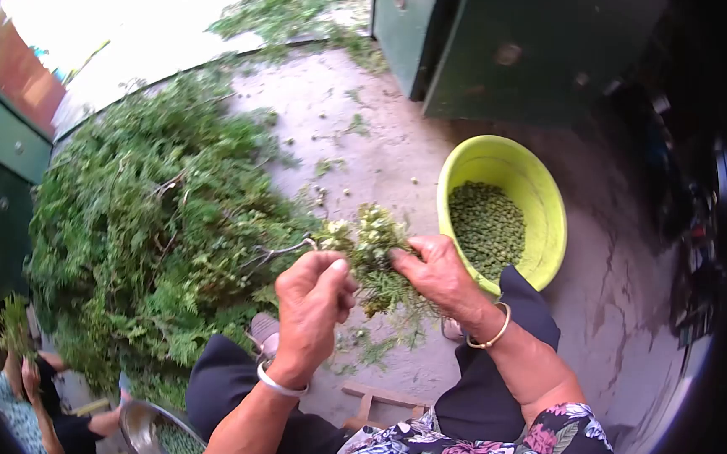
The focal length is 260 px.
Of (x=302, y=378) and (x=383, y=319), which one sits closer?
(x=302, y=378)

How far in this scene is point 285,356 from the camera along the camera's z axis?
20.8cm

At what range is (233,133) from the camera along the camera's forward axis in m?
0.664

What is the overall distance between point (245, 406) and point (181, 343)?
0.388 metres

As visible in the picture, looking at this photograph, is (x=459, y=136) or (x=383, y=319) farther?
(x=459, y=136)

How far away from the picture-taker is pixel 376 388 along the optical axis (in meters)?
0.627

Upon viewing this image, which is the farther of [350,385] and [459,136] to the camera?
[459,136]

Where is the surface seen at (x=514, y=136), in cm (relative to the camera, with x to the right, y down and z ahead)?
(64.4, -36.4, 90.5)

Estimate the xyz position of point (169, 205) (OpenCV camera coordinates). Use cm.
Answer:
(-53.4, -5.1, 56.6)

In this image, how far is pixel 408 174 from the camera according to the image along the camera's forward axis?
2.668 ft

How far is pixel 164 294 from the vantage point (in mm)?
468

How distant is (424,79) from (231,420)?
0.877 m

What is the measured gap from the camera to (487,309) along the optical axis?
241mm

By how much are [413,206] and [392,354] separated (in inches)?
17.67

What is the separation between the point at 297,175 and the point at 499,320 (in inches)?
26.88

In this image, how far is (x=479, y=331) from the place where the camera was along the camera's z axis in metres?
0.248

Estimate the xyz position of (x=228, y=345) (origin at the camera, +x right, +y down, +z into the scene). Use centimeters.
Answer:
(-22.6, 21.0, 36.6)

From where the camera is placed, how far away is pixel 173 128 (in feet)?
1.975

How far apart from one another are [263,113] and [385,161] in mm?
448

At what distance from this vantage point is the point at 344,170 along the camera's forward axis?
787 mm

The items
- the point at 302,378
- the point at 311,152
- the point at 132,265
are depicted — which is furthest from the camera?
the point at 311,152

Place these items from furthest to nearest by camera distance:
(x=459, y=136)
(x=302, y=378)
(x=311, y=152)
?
(x=459, y=136) → (x=311, y=152) → (x=302, y=378)

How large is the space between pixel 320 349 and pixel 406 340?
1.759 feet
